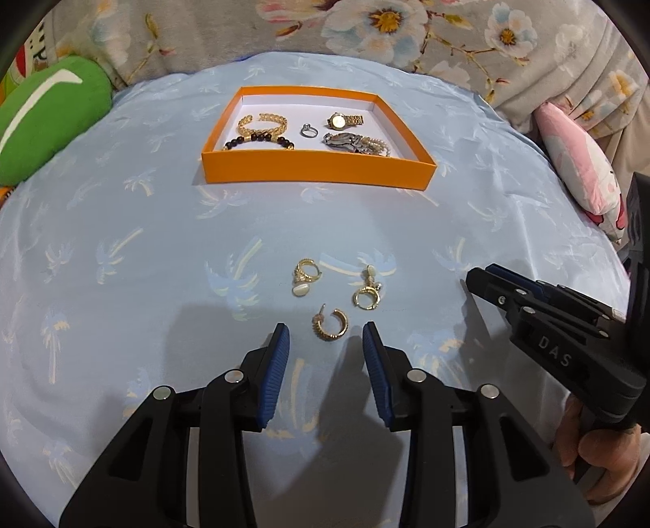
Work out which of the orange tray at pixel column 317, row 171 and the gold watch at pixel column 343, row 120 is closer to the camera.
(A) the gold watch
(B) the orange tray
(B)
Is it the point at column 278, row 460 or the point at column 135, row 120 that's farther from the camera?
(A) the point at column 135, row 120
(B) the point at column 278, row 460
(A)
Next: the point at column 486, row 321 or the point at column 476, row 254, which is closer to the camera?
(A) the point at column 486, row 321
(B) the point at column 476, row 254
(A)
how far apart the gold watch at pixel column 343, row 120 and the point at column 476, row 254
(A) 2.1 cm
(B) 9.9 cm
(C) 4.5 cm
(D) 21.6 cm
(D)
